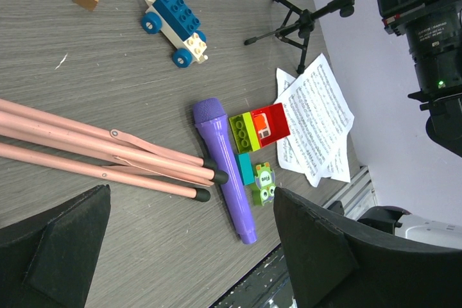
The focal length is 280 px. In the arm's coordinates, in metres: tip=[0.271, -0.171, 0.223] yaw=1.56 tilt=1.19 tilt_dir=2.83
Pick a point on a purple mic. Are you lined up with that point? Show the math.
Purple mic: pixel (210, 115)
Going straight down, the gripper lands at: (83, 202)
Error right in the image ≈ 0.151 m
Error up in the image ≈ 0.125 m
Image right, in the arm's axes = (cos(yaw), sin(yaw)) = (cos(1.56), sin(1.56)) = (0.011, 1.000)
Image up, in the arm's axes = (-sin(yaw), cos(yaw)) = (-1.000, 0.011)
Move = error right × image right + error up × image up = 0.151 × (0.011, 1.000) + 0.125 × (-1.000, 0.011) = (-0.123, 0.152) m
Target = tip + move = (0.271, -0.171) + (-0.123, 0.152) = (0.148, -0.019) m
Distance to move = √((-0.123)² + 0.152²) = 0.196 m
Lined up (within 0.02 m)? 0.196 ≥ 0.02, so no
